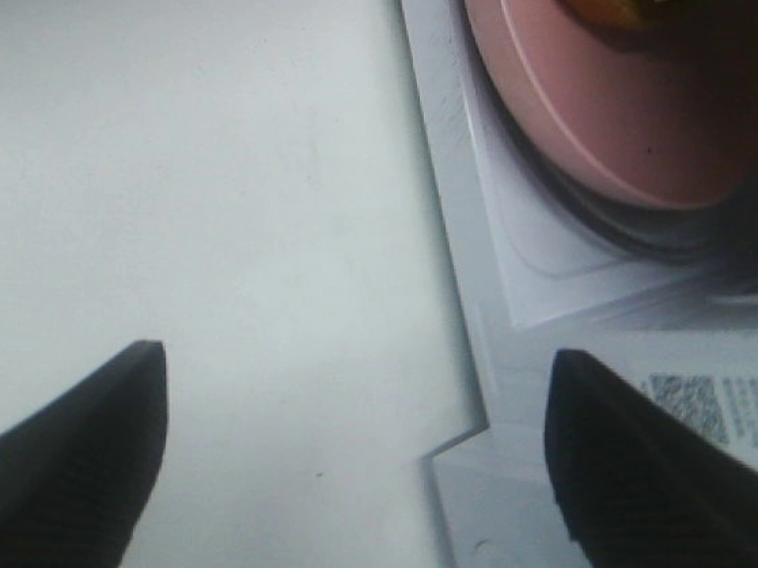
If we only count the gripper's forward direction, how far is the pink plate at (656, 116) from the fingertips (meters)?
Around 0.21 m.
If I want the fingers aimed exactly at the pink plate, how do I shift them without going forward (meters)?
0.14 m to the right, then 0.00 m up.
